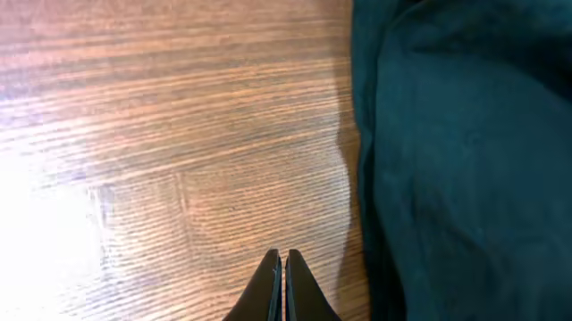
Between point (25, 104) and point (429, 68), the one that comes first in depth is point (25, 104).
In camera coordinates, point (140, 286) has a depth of 13 centimeters.
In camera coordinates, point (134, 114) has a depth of 14 centimeters.
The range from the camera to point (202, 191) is 14 centimeters.
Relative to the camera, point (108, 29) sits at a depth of 14 centimeters.
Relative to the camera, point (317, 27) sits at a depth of 18 centimeters.
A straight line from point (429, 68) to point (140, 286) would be 21 centimeters long.
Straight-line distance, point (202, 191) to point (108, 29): 9 centimeters.
